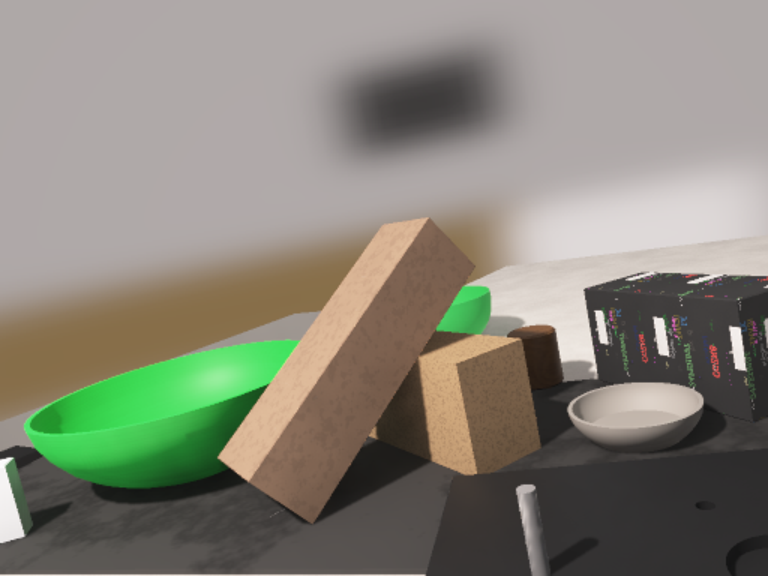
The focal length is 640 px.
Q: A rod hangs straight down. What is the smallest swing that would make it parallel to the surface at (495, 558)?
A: 90°
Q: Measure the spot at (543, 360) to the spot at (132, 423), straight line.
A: 29.8 centimetres
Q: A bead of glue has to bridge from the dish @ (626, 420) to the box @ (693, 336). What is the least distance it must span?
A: 1.2 centimetres
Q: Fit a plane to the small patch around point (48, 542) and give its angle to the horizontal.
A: 0°
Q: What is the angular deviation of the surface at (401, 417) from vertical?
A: 0°
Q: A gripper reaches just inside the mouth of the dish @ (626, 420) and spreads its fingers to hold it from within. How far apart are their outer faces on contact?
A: 6.0 centimetres
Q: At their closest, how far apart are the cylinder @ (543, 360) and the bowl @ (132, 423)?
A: 12.9 centimetres
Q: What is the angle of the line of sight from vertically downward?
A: 83°
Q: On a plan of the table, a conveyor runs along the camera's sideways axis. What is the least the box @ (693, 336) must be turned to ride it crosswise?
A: 19°
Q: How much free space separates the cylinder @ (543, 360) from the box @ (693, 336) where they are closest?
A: 2.3 centimetres
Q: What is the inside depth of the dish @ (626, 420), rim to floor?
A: 1.3 centimetres
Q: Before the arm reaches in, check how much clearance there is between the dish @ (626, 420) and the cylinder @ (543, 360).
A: 6.7 centimetres
